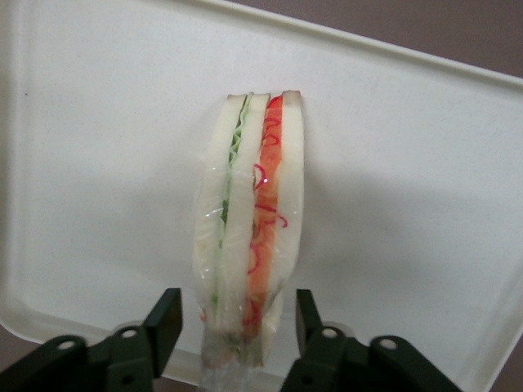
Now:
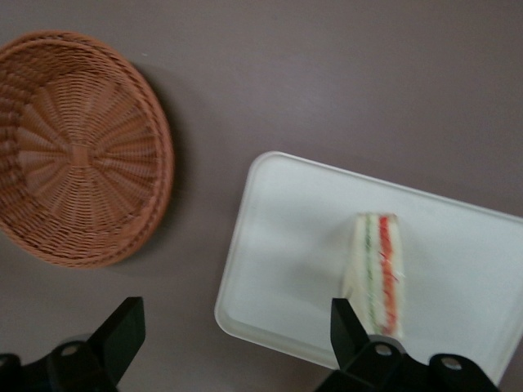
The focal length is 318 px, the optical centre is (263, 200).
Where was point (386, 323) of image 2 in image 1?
[247, 324]
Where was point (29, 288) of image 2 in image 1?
out of view
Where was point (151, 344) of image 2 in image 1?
out of view
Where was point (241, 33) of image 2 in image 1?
out of view
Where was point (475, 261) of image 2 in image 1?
[453, 184]
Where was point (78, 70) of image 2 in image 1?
out of view
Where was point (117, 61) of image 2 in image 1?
out of view
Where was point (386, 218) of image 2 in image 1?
[280, 100]
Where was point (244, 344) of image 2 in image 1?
hidden
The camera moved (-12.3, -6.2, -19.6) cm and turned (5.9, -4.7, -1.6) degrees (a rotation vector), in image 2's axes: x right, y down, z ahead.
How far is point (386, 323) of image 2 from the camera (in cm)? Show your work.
In image 1: (247, 324)
Lens distortion: small
Corrected for the turn = (247, 324) rotated by (-5.9, 4.7, 1.6) degrees = (269, 363)
Disparity in x = 269 - 386 = -117 px
Pixels from centre = 269 - 263 = 6 px
Depth = (focal length * move right - pixels from centre * move ahead) / disparity = (318 * (-12.3) - 6 * (-19.6)) / (-117) = (-3911.4 - (-117.6)) / (-117) = -3793.8 / (-117) = 32.4 cm
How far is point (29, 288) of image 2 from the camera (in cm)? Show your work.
In image 1: out of view, so can't triangulate
Depth by eye: about 50.0 cm
